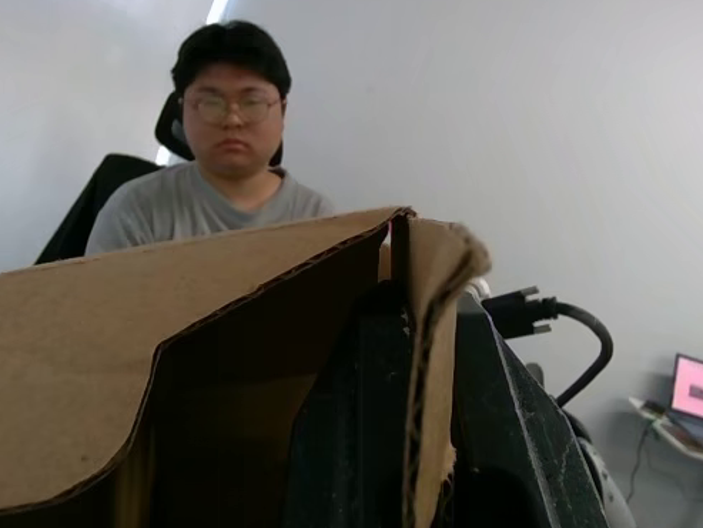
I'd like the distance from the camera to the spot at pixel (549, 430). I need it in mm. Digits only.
67
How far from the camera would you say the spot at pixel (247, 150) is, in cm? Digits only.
93.7
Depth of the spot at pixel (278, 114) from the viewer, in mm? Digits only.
949
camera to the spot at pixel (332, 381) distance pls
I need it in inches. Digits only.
2.7
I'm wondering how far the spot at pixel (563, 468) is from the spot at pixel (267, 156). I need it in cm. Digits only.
94.0
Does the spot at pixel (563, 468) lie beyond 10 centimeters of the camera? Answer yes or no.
No.
